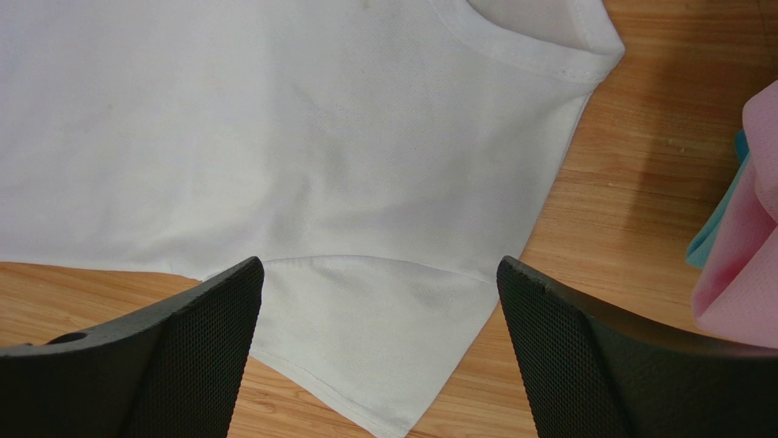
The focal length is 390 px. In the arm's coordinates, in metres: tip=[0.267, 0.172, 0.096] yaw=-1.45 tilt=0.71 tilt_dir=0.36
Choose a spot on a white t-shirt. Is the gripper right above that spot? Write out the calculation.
White t-shirt: pixel (328, 135)
Spot straight below the gripper: (413, 218)
Gap right in the image ≈ -0.051 m
Gap up in the image ≈ 0.048 m
Image right, in the arm's axes = (cos(yaw), sin(yaw)) = (cos(-1.45), sin(-1.45)) = (0.121, -0.993)
Image up, in the arm's axes = (-sin(yaw), cos(yaw)) = (0.993, 0.121)
Move = gap right × image right + gap up × image up = -0.051 × (0.121, -0.993) + 0.048 × (0.993, 0.121) = (0.041, 0.056) m
Target = tip + move = (0.267, 0.172) + (0.041, 0.056) = (0.308, 0.228) m
Distance to move = √(0.041² + 0.056²) = 0.069 m
Lined up (within 0.02 m)? 0.069 ≥ 0.02, so no
